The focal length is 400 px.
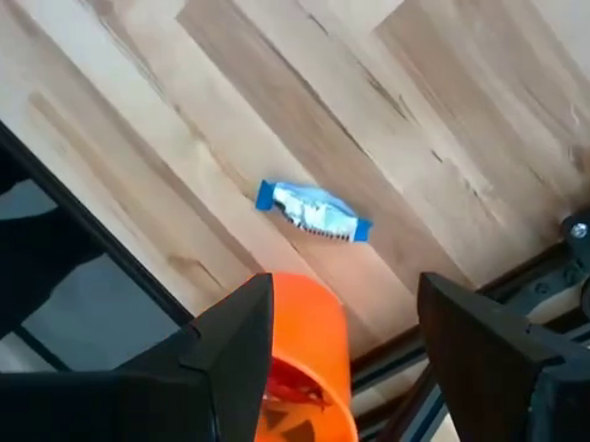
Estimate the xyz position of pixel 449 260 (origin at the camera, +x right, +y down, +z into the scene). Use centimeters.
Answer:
(12.1, 3.1, 30.7)

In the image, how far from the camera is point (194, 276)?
0.370 metres

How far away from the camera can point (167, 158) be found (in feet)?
1.090

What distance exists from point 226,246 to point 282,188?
8.2cm

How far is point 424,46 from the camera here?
257mm

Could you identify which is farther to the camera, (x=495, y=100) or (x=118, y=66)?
(x=118, y=66)

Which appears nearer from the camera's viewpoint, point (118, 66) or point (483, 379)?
point (483, 379)

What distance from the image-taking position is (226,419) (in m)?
0.067

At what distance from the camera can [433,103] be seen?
0.269 m

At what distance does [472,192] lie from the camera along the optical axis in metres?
0.284

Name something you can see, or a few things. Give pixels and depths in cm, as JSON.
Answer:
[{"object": "blue candy", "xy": [314, 211], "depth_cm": 30.1}]

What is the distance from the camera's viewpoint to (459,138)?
273 mm

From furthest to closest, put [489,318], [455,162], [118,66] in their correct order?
[118,66], [455,162], [489,318]

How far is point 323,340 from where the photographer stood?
0.276 meters

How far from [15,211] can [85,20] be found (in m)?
0.204

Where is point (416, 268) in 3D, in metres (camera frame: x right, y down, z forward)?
(0.097, 0.038, 0.316)

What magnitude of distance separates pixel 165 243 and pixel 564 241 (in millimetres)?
322

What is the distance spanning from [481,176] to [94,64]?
307 millimetres
